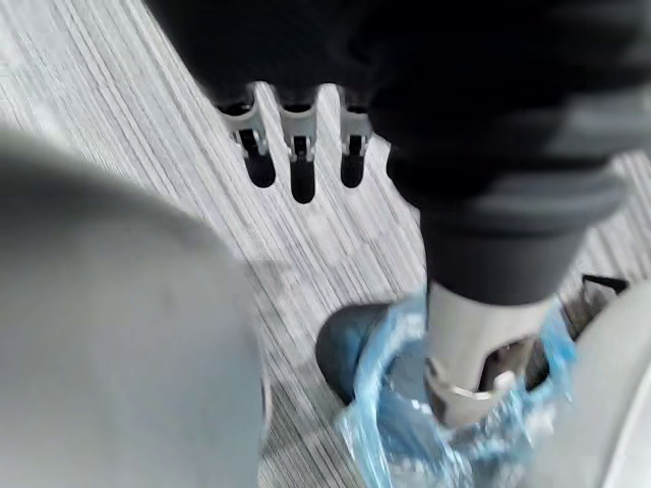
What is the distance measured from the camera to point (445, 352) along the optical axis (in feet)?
0.257

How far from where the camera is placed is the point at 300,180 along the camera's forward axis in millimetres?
167

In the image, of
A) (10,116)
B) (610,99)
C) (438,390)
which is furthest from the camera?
(10,116)

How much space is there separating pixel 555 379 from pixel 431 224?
428 mm

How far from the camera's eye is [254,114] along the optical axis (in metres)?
0.135

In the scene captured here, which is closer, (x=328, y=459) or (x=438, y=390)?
(x=438, y=390)

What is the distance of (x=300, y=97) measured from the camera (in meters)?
0.109

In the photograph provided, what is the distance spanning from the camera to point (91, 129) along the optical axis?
18.97 inches

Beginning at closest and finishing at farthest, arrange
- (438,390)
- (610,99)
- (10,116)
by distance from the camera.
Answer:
1. (610,99)
2. (438,390)
3. (10,116)

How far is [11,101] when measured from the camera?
0.448m

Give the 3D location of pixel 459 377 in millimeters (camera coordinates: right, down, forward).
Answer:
(32, 33, 80)

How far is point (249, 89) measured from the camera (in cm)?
10.6

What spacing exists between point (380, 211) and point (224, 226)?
0.314 meters

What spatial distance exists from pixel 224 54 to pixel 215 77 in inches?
0.47

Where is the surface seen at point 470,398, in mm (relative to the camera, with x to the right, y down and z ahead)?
(36, 39, 83)

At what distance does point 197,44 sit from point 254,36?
0.016 meters

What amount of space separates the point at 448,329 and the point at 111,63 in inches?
26.48

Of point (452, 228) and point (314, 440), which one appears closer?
point (452, 228)

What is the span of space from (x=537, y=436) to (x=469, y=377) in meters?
0.405

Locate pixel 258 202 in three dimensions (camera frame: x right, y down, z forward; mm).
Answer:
(-141, -90, 562)

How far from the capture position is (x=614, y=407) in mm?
460

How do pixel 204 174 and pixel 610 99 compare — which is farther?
pixel 204 174

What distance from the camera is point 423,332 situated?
0.342m
